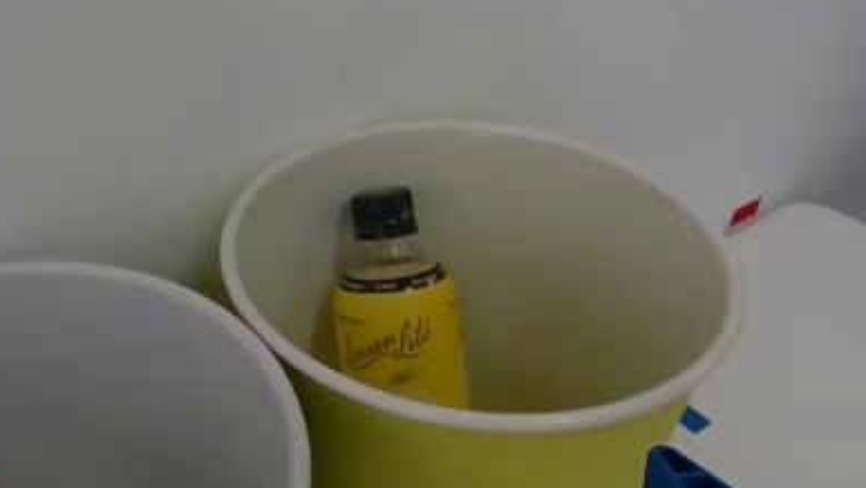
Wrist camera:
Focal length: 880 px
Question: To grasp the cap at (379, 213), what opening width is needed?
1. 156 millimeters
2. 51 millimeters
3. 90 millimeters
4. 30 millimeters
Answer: 4.

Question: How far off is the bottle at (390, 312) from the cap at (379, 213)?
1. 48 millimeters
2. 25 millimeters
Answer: 1.

